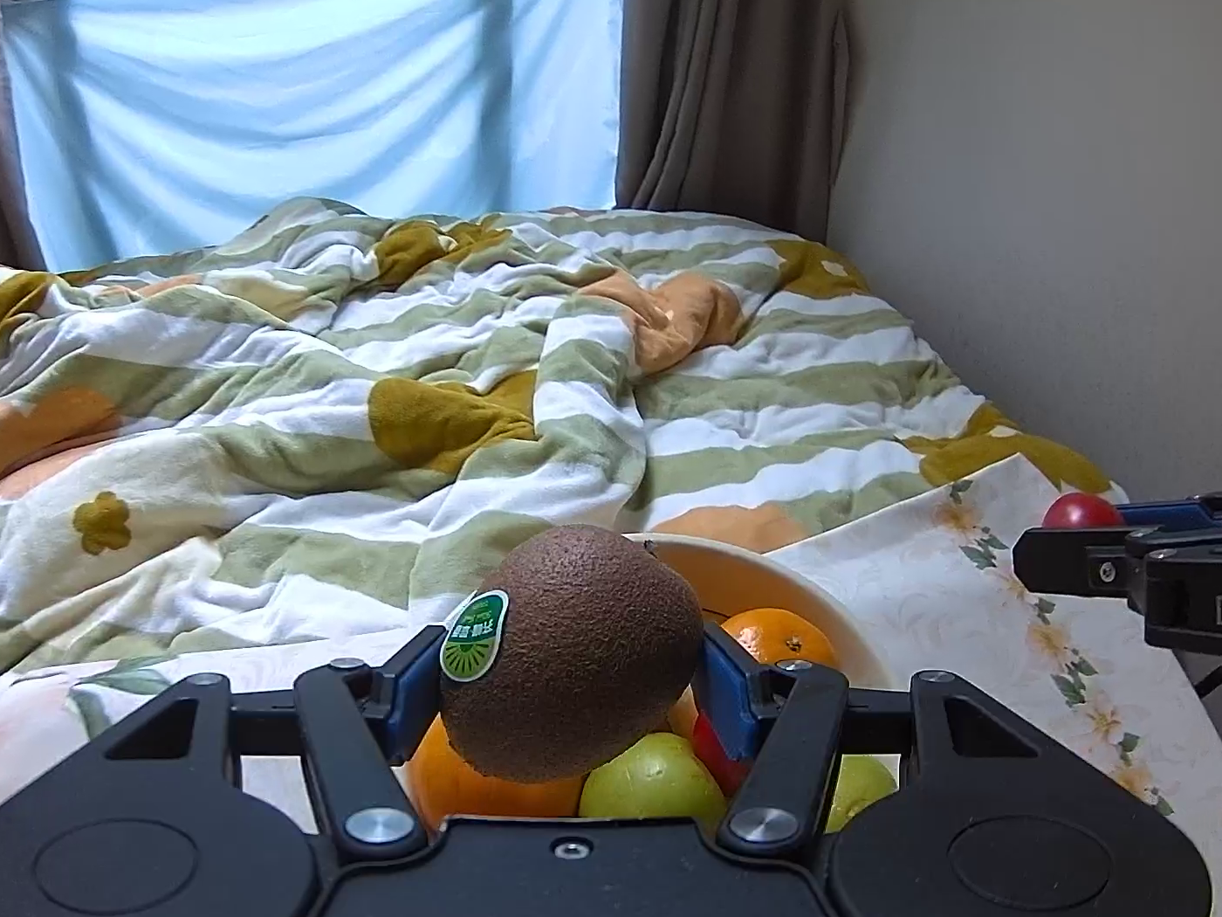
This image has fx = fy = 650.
closest to lens, the small red fruit located at column 1074, row 512 or the brown kiwi located at column 603, row 626:
brown kiwi
the brown kiwi located at column 603, row 626 size along longest axis (mm):
52
